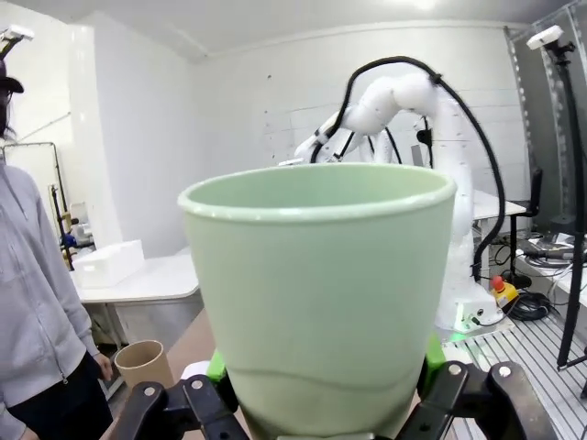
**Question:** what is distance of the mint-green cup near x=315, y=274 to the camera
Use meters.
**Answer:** 0.06

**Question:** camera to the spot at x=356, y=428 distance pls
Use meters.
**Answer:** 0.08

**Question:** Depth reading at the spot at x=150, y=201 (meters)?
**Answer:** 2.37

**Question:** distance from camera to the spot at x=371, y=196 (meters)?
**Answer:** 0.12

